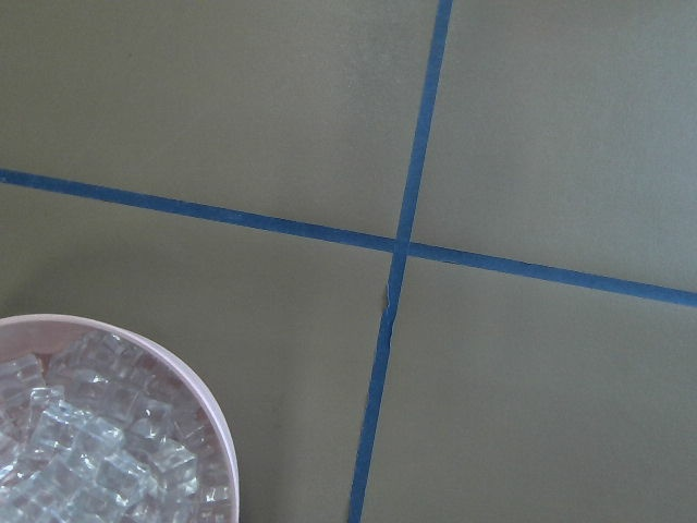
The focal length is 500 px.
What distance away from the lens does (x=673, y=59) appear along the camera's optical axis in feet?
1.218

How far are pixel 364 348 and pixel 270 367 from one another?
0.222 feet

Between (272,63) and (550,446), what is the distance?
33.9 cm

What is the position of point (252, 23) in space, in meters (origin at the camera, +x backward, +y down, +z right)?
(-0.370, -0.174, -0.072)

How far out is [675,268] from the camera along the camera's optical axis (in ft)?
1.191

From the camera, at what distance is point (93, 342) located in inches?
11.46

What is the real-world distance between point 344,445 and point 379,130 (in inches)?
8.90

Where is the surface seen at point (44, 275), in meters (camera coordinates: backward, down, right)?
(-0.358, 0.011, -0.217)

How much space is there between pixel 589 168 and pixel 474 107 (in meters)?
0.095

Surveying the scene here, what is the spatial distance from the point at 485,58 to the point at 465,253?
14.4 cm

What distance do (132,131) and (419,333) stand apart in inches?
9.98

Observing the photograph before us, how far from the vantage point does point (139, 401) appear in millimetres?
300

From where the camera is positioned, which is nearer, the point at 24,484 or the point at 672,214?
the point at 24,484

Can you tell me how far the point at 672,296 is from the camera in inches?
14.25

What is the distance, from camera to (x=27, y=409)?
304 millimetres

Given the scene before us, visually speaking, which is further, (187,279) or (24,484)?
(187,279)

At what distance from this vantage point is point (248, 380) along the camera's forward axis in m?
0.355

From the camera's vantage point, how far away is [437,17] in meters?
0.371

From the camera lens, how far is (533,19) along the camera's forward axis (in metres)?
0.372

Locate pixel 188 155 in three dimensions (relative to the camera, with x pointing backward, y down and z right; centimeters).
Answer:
(-36.4, -7.6, -11.6)
